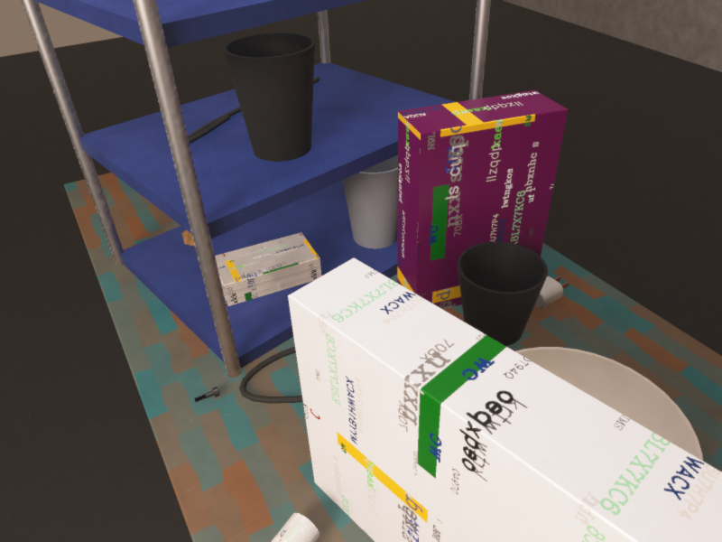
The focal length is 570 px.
(1) Verify: the spot at pixel column 579, row 384 has smaller depth from the camera than the spot at pixel column 387, row 228. Yes or no?
Solution: Yes.
(2) Camera-to-box at column 472, row 183 range (metres)?
Solution: 0.569
(3) does the cup at column 274, row 91 sit closer to the lens than the spot at pixel column 402, row 258 does
Yes or no?
Solution: Yes.
